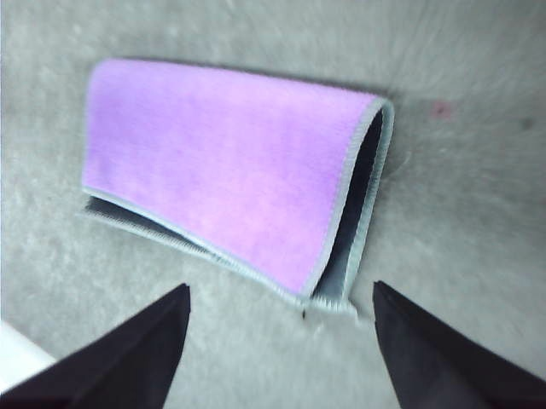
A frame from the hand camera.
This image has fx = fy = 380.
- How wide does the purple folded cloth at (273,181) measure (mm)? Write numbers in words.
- One hundred twenty-three millimetres
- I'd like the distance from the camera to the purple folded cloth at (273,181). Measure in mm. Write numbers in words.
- Two hundred twenty-seven millimetres
